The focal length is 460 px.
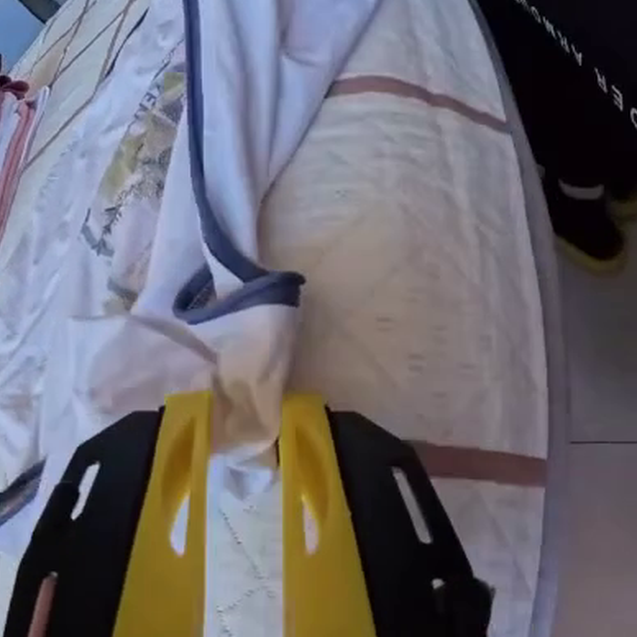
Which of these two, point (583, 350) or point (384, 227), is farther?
point (583, 350)

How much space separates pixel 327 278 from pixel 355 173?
5.2 centimetres

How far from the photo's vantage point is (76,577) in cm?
6.1

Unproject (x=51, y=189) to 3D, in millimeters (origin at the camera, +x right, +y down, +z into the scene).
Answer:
(-243, -132, 382)

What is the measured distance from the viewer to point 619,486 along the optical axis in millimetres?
561

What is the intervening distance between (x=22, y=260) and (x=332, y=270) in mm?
334

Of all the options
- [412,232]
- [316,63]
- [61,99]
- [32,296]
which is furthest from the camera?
[61,99]

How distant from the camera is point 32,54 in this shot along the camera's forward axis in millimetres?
798

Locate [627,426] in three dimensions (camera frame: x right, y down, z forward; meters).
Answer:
(0.454, 0.131, 0.587)

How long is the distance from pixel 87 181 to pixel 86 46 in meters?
0.370

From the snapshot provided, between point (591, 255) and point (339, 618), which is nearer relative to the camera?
point (339, 618)

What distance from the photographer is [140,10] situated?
458 millimetres

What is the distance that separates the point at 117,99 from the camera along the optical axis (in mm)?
350

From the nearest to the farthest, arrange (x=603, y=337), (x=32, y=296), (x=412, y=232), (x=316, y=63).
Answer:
(x=412, y=232) < (x=316, y=63) < (x=32, y=296) < (x=603, y=337)

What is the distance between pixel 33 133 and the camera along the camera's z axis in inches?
21.40

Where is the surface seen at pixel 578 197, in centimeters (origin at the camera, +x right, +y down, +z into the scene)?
(35.7, -17.3, 58.6)

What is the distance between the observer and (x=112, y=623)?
2.18 inches

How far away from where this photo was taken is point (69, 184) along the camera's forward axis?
0.358 meters

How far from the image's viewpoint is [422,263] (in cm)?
18.5

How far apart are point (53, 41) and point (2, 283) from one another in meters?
0.626

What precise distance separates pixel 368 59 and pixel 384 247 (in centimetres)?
11.3

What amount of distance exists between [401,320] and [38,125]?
0.610 metres

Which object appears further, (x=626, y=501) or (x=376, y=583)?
(x=626, y=501)
